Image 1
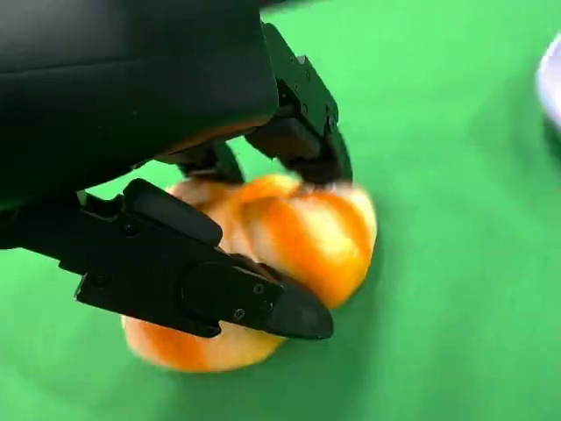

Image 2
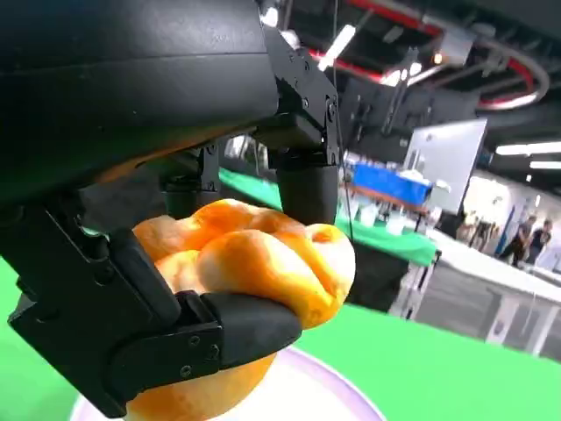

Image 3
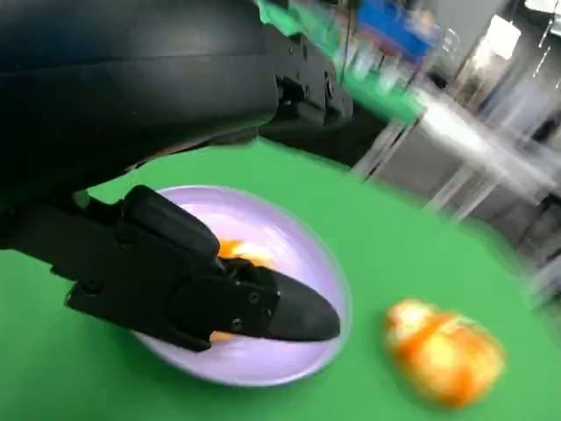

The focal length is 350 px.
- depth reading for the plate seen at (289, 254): 36 cm.
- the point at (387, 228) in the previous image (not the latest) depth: 143 cm.
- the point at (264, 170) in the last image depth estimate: 48 cm.
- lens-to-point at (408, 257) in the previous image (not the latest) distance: 129 cm.
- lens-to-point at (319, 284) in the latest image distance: 34 cm.
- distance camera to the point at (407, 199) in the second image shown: 143 cm.
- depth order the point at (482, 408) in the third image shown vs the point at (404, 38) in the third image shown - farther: The point at (404, 38) in the third image shown.
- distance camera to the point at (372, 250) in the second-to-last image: 127 cm.
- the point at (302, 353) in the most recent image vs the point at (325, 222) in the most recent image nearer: The point at (302, 353) in the most recent image.
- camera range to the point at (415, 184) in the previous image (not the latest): 142 cm.
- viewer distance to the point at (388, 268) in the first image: 14 cm.
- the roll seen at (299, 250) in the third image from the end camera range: 12 cm.
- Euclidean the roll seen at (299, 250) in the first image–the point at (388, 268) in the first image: 4 cm.
